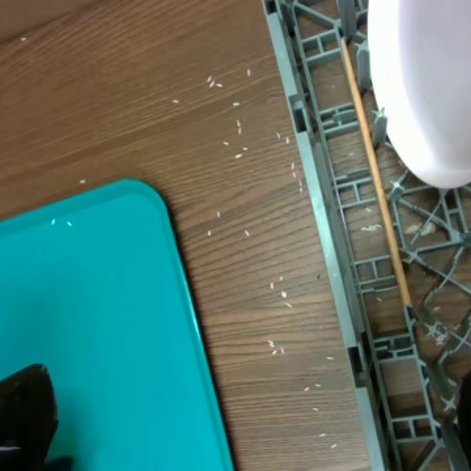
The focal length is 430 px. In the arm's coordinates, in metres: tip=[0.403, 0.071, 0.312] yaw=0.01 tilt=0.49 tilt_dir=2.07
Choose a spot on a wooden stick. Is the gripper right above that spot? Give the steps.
Wooden stick: at (347, 60)
Going straight down, the gripper lands at: (331, 284)
Error right in the image ≈ 0.007 m
Error up in the image ≈ 0.191 m
Image right, in the arm's axes = (cos(yaw), sin(yaw)) = (cos(0.01), sin(0.01)) = (1.000, 0.010)
Image up, in the arm's axes = (-sin(yaw), cos(yaw)) = (-0.010, 1.000)
Move = error right × image right + error up × image up = 0.007 × (1.000, 0.010) + 0.191 × (-0.010, 1.000) = (0.005, 0.191) m
New position = tip + move = (0.403, 0.071) + (0.005, 0.191) = (0.408, 0.262) m
Distance to move = √(0.005² + 0.191²) = 0.191 m
Lined up (within 0.02 m)? 0.191 ≥ 0.02, so no
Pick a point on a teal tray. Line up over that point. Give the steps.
Teal tray: at (71, 289)
Going straight down, the gripper lands at: (331, 284)
Error right in the image ≈ -0.299 m
Error up in the image ≈ -0.029 m
Image right, in the arm's axes = (cos(yaw), sin(yaw)) = (cos(0.01), sin(0.01)) = (1.000, 0.010)
Image up, in the arm's axes = (-sin(yaw), cos(yaw)) = (-0.010, 1.000)
Move = error right × image right + error up × image up = -0.299 × (1.000, 0.010) + (-0.029) × (-0.010, 1.000) = (-0.299, -0.032) m
New position = tip + move = (0.403, 0.071) + (-0.299, -0.032) = (0.104, 0.039) m
Distance to move = √((-0.299)² + (-0.032)²) = 0.301 m
Lined up to begin with (within 0.02 m)? 0.301 ≥ 0.02, so no
